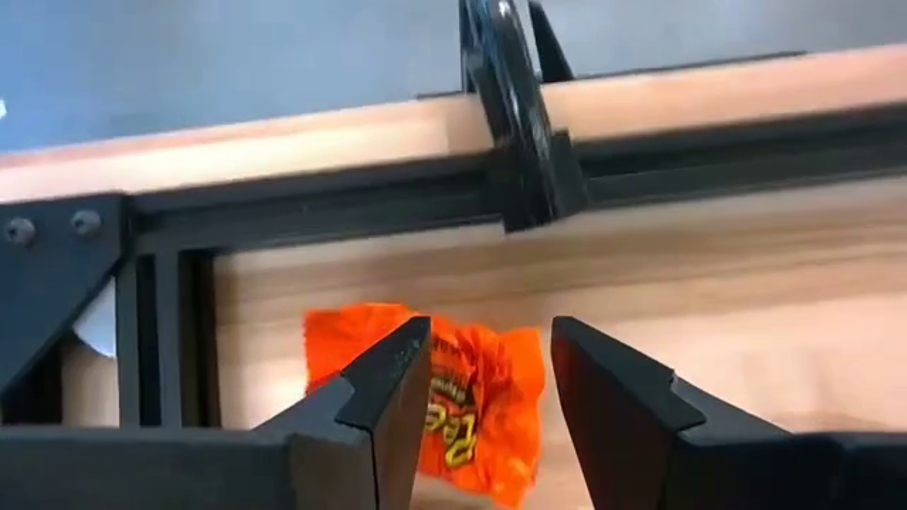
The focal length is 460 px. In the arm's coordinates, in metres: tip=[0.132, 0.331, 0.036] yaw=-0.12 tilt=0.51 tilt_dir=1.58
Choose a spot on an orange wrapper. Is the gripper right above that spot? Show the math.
Orange wrapper: at (475, 404)
Spot straight below the gripper: (497, 337)
Offset right in the picture ≈ -0.007 m
Offset up in the picture ≈ -0.020 m
Picture right, in the arm's axes = (cos(yaw), sin(yaw)) = (cos(-0.12), sin(-0.12)) = (0.993, -0.120)
Picture up, in the arm's axes = (-sin(yaw), cos(yaw)) = (0.120, 0.993)
Move = offset right × picture right + offset up × picture up = -0.007 × (0.993, -0.120) + (-0.020) × (0.120, 0.993) = (-0.009, -0.019) m
Goal = tip + move = (0.132, 0.331) + (-0.009, -0.019) = (0.123, 0.312) m
Length of the move = √((-0.009)² + (-0.019)²) = 0.021 m
Lined up (within 0.02 m)? 0.021 ≥ 0.02, so no
